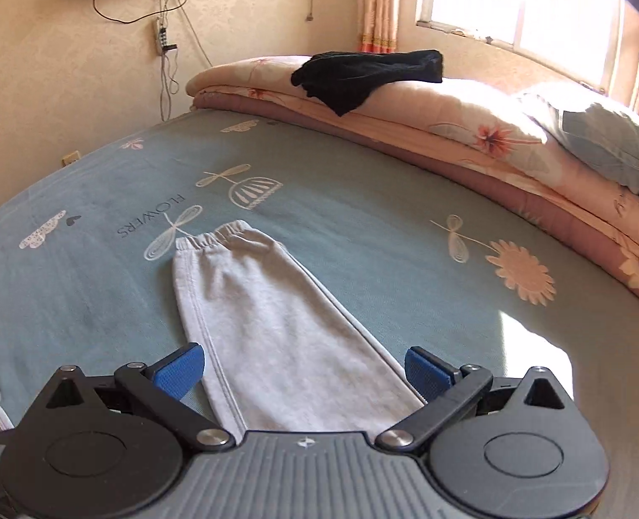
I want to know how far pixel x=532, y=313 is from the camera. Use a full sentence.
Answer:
Pixel x=532, y=313 appears at a camera distance of 40.0cm.
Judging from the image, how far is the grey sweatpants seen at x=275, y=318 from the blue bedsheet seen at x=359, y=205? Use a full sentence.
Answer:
The straight-line distance between the grey sweatpants seen at x=275, y=318 and the blue bedsheet seen at x=359, y=205 is 28.4cm.
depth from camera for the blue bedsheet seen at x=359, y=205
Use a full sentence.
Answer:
The camera sees the blue bedsheet seen at x=359, y=205 at a depth of 55.8cm.
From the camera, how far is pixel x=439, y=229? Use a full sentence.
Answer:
Pixel x=439, y=229 lies at roughly 52.6cm from the camera.
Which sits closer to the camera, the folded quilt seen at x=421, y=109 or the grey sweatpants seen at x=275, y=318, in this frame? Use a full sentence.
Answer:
Looking at the folded quilt seen at x=421, y=109 and the grey sweatpants seen at x=275, y=318, what sits nearer the lens is the grey sweatpants.
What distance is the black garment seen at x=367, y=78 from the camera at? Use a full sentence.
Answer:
From the viewpoint of this photo, the black garment seen at x=367, y=78 is 62.3cm away.
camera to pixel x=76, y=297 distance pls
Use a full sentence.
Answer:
The camera is separated from pixel x=76, y=297 by 36.2cm.
